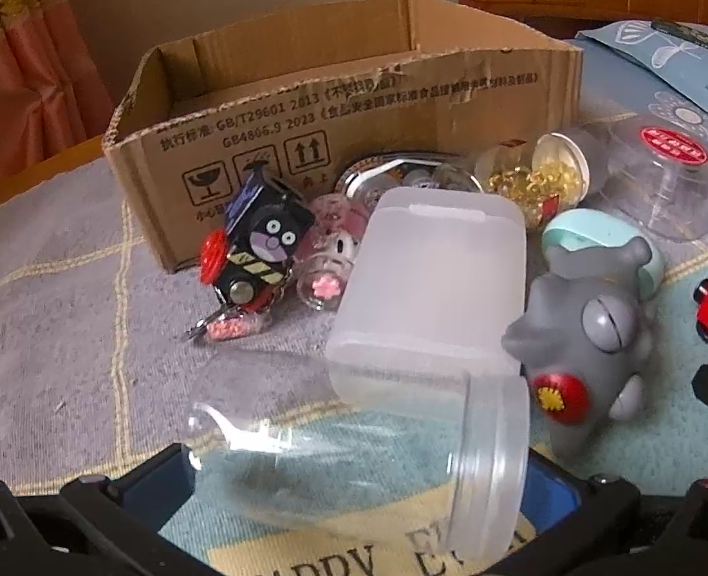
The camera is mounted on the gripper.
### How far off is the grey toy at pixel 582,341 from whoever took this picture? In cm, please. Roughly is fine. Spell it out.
Twelve centimetres.

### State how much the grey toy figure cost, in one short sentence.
I can't tell what the grey toy figure cost from the photo.

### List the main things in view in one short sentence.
There is a cardboard box, a clear plastic jar, a translucent white container, a grey toy figure, a small black character toy, and some other clear containers and trinkets.

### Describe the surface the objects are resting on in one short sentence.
The objects are on a table covered with a patterned grey and blue-green cloth with yellowish lines and some printed lettering.

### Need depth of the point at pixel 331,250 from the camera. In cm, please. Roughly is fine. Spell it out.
Twenty centimetres.

